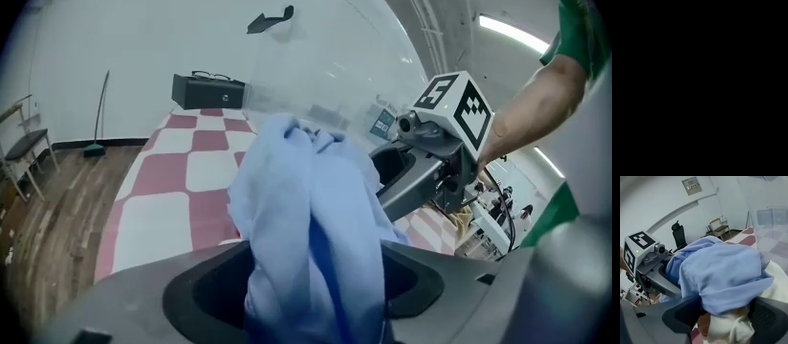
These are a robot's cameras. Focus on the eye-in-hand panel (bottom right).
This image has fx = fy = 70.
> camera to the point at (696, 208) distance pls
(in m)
1.90
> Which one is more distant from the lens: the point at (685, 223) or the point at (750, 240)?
point at (685, 223)
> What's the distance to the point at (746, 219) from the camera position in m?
1.44
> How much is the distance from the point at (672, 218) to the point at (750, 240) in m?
2.32
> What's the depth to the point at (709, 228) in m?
2.27
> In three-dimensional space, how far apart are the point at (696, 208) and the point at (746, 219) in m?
1.52
